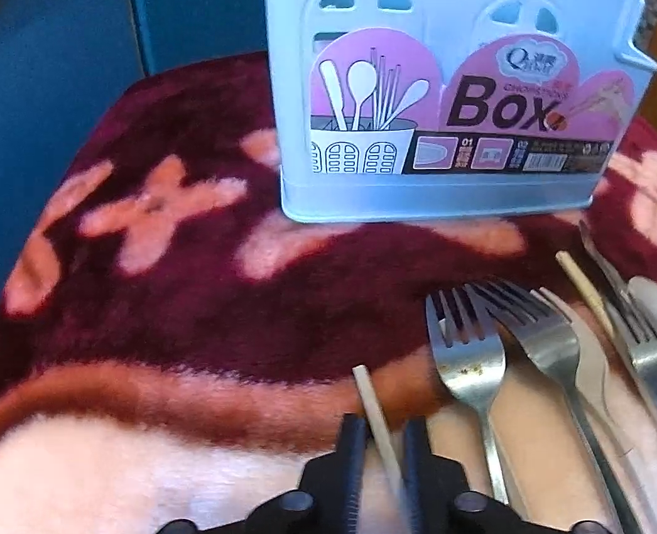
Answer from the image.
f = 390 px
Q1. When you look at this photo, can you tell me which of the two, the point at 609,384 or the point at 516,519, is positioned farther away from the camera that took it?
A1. I think the point at 609,384.

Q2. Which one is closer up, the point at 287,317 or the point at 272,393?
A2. The point at 272,393 sits closer.

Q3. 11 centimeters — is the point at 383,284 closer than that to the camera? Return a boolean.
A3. False

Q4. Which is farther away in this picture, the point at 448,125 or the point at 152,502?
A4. The point at 448,125 is further away.

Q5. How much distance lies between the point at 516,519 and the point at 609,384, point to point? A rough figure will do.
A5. About 9 centimeters, straight-line.

